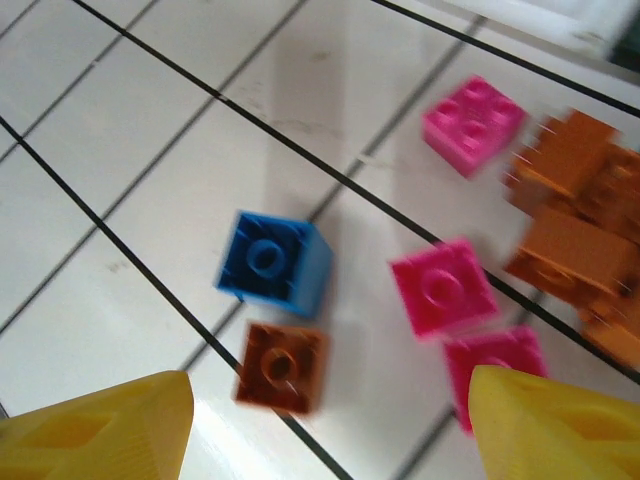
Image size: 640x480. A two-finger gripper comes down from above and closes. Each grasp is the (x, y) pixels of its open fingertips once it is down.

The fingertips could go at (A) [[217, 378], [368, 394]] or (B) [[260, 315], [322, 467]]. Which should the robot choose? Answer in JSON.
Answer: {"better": "A", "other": "blocked"}

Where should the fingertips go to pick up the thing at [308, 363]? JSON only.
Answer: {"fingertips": [[228, 376], [357, 354]]}

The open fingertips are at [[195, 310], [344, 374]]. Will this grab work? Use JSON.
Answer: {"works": false, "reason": "slips"}

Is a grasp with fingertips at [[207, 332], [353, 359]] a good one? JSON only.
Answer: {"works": false, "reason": "slips"}

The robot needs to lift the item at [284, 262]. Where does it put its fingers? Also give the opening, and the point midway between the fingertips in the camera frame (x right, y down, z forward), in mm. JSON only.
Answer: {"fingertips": [[220, 258], [364, 290]], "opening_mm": 69, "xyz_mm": [-14, 13, 174]}

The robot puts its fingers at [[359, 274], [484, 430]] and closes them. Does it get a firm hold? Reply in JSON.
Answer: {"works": false, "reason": "blocked"}

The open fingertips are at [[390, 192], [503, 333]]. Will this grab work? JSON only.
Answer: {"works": false, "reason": "finger_hits_object"}

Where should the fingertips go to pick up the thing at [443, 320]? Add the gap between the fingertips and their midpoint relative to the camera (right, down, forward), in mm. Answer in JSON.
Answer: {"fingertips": [[373, 277], [551, 376]], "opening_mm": 76, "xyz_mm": [54, 32, 158]}

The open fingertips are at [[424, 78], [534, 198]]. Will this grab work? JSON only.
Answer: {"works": false, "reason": "blocked"}

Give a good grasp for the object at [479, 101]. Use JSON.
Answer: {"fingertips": [[425, 169], [513, 98]]}

